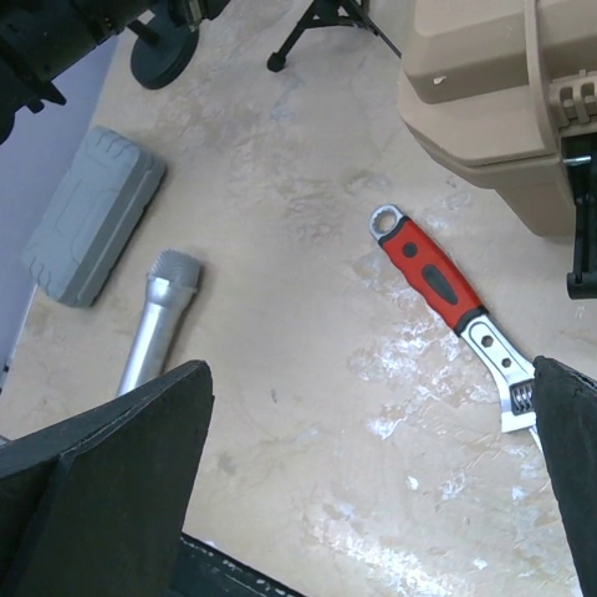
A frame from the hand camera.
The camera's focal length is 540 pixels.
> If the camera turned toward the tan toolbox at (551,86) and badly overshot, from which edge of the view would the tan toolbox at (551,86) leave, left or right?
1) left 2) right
1
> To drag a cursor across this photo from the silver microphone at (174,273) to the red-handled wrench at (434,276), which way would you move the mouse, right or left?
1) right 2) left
1
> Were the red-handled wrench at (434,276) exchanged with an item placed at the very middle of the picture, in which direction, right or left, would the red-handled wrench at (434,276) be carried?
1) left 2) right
1
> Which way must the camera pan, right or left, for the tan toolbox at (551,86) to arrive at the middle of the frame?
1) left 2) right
2
